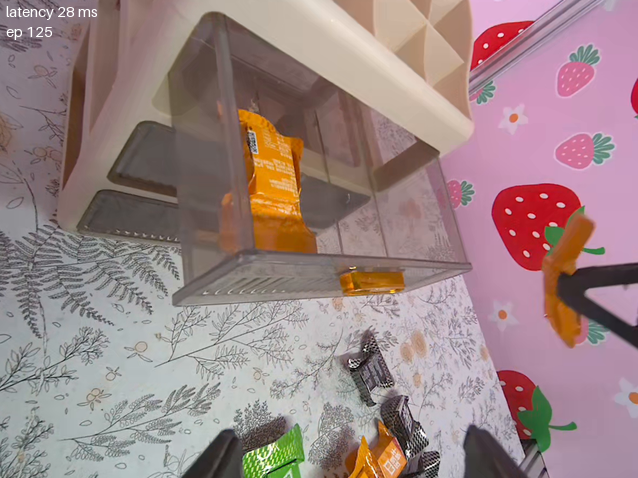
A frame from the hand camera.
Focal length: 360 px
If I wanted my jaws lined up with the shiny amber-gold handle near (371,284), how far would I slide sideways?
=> Right by 0.007 m.
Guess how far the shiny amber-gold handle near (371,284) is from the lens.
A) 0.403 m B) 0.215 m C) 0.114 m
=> B) 0.215 m
